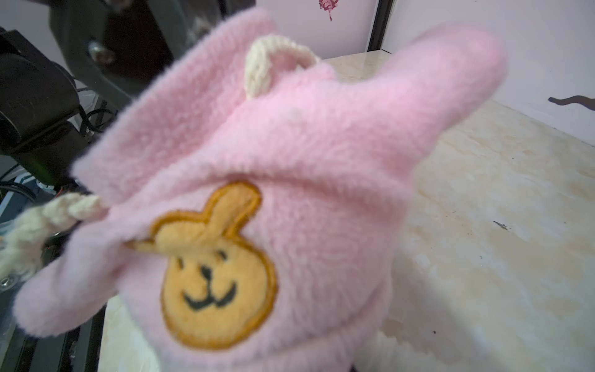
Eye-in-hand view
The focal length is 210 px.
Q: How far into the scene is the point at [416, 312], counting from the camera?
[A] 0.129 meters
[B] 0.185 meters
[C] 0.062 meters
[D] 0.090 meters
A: B
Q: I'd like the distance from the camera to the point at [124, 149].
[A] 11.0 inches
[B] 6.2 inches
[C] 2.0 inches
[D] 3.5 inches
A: C
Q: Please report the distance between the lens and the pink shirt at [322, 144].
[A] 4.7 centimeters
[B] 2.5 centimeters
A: A
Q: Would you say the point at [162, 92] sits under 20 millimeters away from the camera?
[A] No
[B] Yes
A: A
